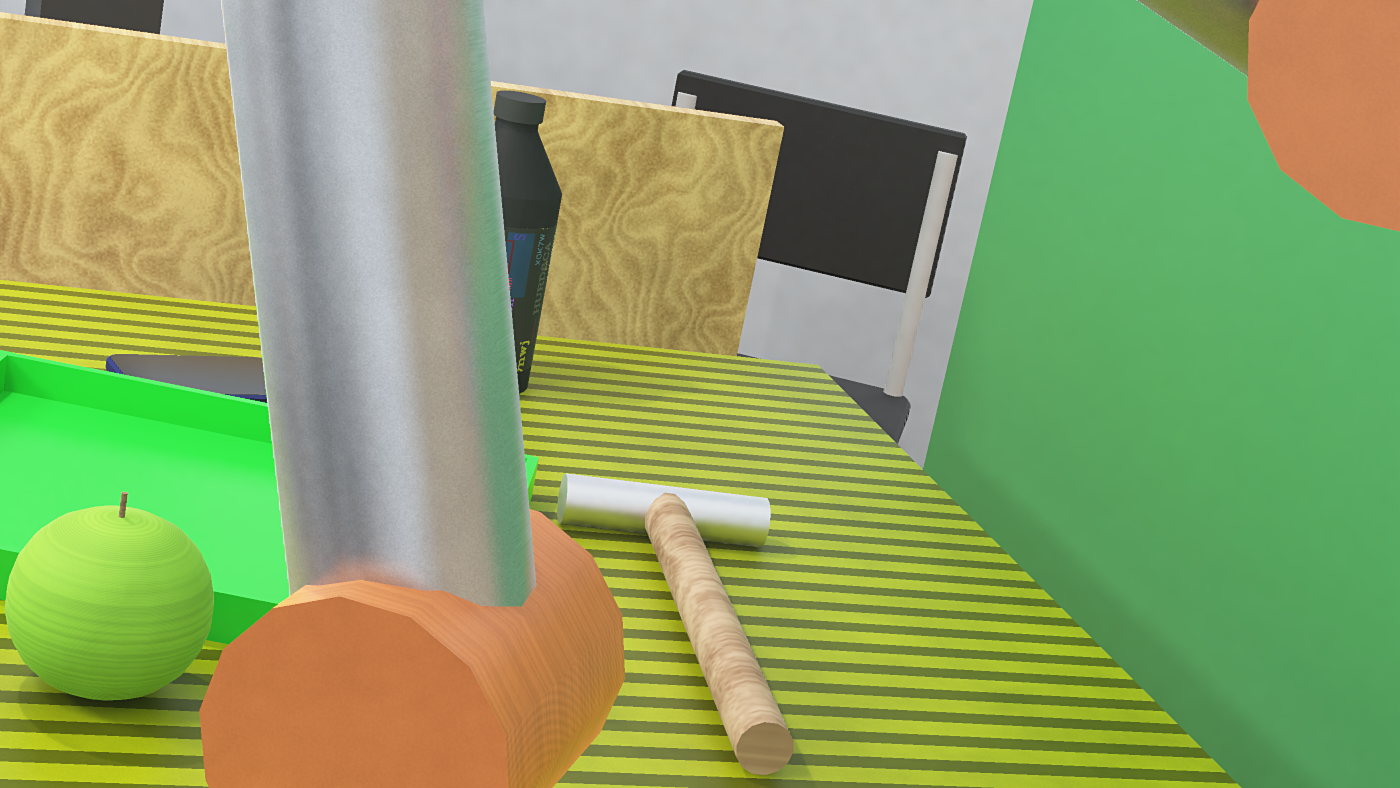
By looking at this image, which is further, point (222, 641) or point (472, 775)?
point (222, 641)

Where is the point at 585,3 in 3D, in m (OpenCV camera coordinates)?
(-0.222, -0.755, 4.407)

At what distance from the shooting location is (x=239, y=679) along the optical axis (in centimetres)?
61.1

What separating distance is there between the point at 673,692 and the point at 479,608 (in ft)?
1.373

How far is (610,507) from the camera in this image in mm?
1189

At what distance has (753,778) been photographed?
959mm

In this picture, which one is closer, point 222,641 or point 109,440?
point 222,641

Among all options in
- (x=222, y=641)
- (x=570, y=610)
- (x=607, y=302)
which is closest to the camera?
(x=570, y=610)

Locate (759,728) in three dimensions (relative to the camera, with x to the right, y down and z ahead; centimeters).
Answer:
(2.5, 14.0, 95.4)

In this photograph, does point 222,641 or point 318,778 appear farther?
point 222,641

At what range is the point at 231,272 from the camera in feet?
5.415

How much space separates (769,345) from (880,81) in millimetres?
567

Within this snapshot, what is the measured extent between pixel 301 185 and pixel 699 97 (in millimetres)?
2686

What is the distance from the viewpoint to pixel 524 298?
4.491ft

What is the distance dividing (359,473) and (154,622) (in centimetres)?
31.2

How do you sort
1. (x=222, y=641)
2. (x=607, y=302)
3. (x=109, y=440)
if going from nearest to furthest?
(x=222, y=641) → (x=109, y=440) → (x=607, y=302)

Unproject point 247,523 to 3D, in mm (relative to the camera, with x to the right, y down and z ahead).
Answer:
(-220, 63, 1109)

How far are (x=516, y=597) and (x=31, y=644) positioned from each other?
1.086ft

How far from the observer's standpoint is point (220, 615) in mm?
980

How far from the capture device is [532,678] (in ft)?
2.025

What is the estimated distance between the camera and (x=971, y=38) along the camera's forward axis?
4.284 m

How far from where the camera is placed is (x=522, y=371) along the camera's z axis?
1.391 metres

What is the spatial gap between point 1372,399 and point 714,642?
371 mm
